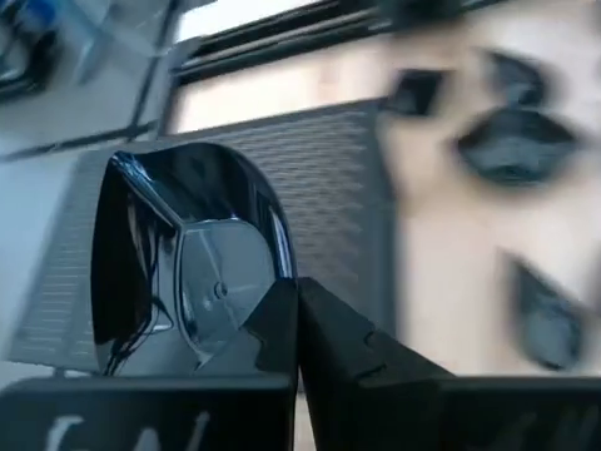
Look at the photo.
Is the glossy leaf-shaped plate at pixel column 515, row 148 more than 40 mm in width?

Yes

